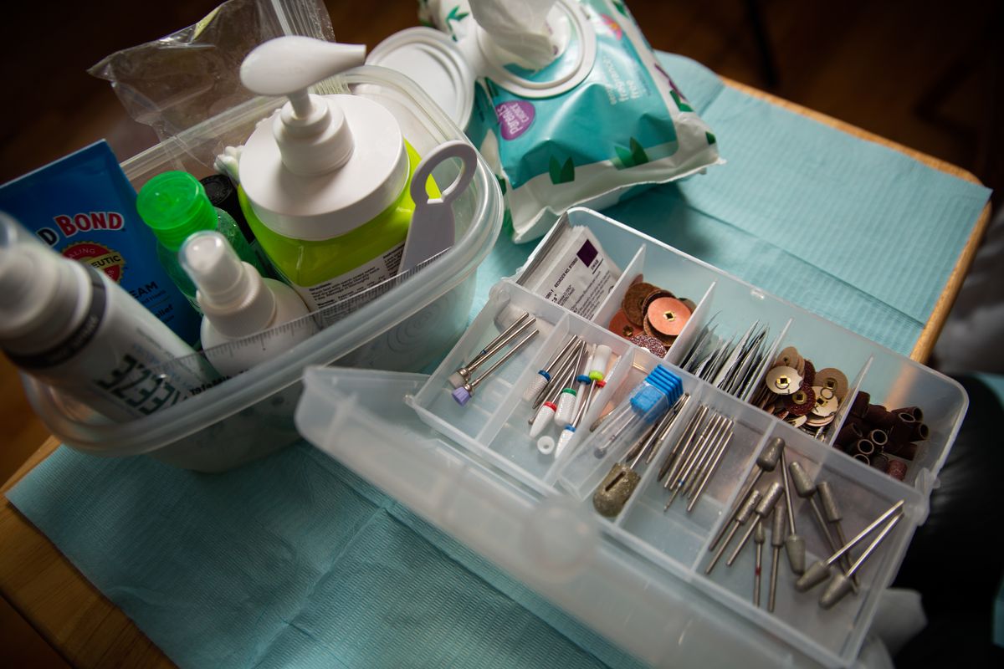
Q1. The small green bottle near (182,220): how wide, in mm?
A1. 37 mm

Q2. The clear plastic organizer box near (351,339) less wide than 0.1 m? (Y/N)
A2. N

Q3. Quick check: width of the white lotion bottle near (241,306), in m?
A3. 0.047 m

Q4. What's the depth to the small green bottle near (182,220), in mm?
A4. 471 mm

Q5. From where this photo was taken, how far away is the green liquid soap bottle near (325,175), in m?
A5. 0.457 m

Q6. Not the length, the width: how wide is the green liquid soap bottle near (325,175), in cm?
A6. 9.3 cm

